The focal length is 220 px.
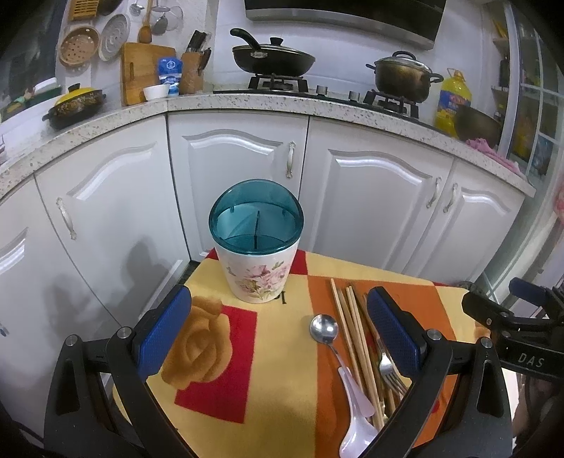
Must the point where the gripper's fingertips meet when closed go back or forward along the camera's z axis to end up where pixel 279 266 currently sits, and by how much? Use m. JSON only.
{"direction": "forward", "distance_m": 0.128}

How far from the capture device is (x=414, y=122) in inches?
17.51

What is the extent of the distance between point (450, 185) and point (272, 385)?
2.227 ft

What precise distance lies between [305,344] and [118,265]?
1.809ft

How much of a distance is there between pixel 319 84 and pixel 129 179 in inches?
36.45

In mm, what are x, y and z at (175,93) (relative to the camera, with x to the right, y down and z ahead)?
(-442, -582, 714)

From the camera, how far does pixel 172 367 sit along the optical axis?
20.8 cm

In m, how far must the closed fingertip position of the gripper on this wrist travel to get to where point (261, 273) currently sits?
0.126

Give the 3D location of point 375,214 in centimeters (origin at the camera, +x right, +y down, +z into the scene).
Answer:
(29.8, -4.9, 62.1)

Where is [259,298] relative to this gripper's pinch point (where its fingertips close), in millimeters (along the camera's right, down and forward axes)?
(-27, 62, 167)

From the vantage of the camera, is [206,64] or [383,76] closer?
[383,76]

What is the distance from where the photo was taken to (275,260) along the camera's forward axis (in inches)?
9.69

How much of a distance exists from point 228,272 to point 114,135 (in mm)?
457

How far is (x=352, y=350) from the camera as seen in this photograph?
0.804 ft

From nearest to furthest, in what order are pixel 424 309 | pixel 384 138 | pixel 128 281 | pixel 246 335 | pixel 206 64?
pixel 246 335
pixel 424 309
pixel 384 138
pixel 128 281
pixel 206 64

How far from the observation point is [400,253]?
26.92 inches

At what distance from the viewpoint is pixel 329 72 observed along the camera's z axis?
0.830 metres

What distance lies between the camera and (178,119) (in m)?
0.562

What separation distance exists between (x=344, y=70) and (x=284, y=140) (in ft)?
2.174

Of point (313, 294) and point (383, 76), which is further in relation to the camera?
point (383, 76)

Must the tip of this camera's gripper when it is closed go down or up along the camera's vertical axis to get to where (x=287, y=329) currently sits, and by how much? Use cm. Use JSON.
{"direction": "down", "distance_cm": 10.1}

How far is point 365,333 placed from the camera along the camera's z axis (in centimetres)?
26.9

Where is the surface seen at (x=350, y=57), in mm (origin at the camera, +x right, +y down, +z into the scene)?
(345, -834, 757)

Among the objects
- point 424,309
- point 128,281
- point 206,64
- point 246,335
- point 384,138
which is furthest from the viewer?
point 206,64

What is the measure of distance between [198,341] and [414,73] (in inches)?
36.05

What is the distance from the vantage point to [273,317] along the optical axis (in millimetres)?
291

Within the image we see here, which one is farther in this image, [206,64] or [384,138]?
[206,64]
